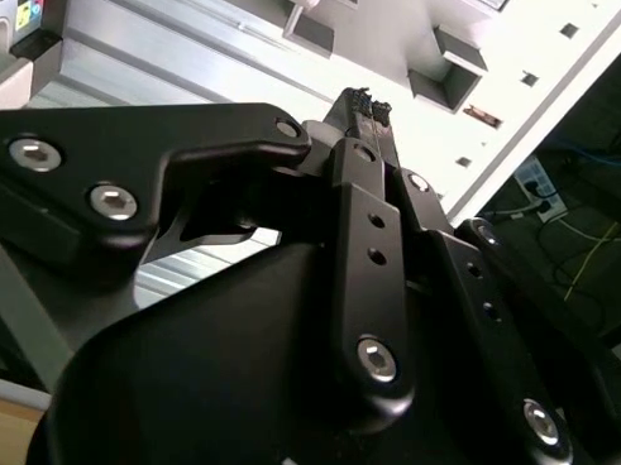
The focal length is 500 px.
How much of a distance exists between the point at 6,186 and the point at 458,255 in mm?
82

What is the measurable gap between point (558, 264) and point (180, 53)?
149.8 centimetres

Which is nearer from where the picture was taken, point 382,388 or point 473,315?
point 382,388

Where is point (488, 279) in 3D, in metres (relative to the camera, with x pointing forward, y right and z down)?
(0.104, 0.037, 0.010)

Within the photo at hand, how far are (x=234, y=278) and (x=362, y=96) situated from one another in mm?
106

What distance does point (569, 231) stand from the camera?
1466 mm

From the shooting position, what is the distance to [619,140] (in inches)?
49.42

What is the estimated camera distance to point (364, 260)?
88mm

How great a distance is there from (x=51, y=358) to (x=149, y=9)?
12.77 inches

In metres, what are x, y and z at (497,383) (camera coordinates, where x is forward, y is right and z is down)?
(0.078, 0.029, 0.023)

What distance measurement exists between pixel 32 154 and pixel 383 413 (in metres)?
0.063

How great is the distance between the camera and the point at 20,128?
0.078 meters

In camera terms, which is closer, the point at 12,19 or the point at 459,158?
the point at 12,19

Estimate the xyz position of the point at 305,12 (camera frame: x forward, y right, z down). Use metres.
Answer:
(0.326, -0.003, -0.146)

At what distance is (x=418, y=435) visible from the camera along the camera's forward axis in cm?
7.4

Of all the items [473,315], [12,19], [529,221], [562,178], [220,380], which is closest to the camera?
[220,380]

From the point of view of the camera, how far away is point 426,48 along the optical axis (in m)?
0.338

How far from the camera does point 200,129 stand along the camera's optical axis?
0.101 meters

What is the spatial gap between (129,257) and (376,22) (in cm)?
30.0

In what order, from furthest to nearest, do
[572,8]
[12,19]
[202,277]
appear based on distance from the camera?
[202,277]
[572,8]
[12,19]

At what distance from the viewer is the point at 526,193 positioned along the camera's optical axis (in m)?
1.385

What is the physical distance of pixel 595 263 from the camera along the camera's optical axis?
153.6 centimetres

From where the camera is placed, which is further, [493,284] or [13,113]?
[493,284]
